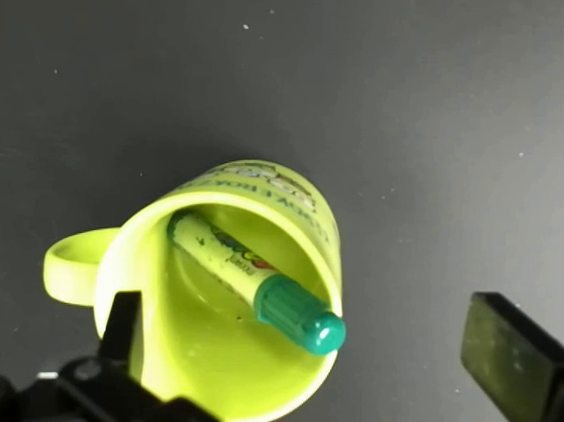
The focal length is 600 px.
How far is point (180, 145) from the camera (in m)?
0.29
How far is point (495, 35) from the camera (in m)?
0.25
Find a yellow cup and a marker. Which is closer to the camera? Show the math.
Yellow cup: pixel (201, 362), depth ≈ 25.1 cm
Marker: pixel (233, 259), depth ≈ 22.7 cm
Depths: 22.7 < 25.1
Closer: marker
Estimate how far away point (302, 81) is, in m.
0.27
